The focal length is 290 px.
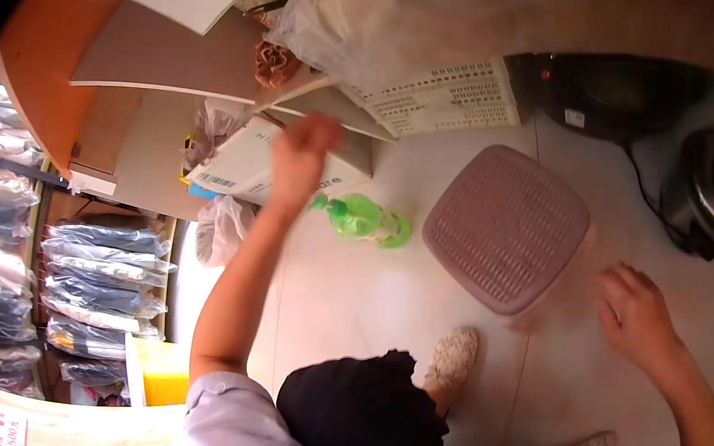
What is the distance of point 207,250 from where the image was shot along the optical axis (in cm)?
95.0

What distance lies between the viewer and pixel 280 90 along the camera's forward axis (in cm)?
37.4

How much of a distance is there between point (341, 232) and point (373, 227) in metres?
0.073

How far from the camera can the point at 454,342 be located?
53.9 cm

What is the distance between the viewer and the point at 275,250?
310 mm

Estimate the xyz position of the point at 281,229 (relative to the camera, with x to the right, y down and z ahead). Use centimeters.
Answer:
(-8.2, 0.7, 30.3)

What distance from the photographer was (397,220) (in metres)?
0.672

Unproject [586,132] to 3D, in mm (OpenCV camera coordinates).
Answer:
(510, -220, 466)

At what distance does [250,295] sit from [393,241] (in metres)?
0.446

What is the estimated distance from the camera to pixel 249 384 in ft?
0.789

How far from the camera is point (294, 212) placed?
0.300 metres

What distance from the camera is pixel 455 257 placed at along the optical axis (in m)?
0.394

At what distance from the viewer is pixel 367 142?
35.01 inches

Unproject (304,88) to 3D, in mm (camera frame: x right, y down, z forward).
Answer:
(-75, -185, 357)

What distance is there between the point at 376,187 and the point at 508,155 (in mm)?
496
